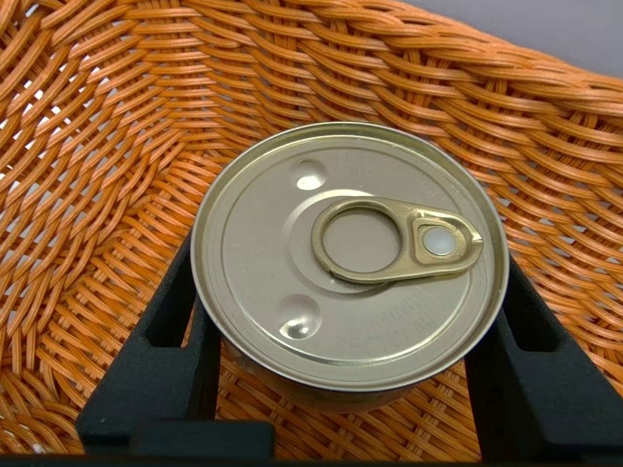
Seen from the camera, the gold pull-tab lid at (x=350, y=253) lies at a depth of 90 mm.
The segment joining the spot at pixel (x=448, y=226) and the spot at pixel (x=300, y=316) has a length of 37 mm.
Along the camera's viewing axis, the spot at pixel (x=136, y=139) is 183 mm out.
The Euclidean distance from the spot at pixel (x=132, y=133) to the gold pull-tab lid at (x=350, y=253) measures 133 mm.
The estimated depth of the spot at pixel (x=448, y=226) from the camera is 92 mm.
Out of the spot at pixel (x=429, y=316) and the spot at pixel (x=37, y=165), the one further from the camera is the spot at pixel (x=37, y=165).
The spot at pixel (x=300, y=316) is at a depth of 83 mm.
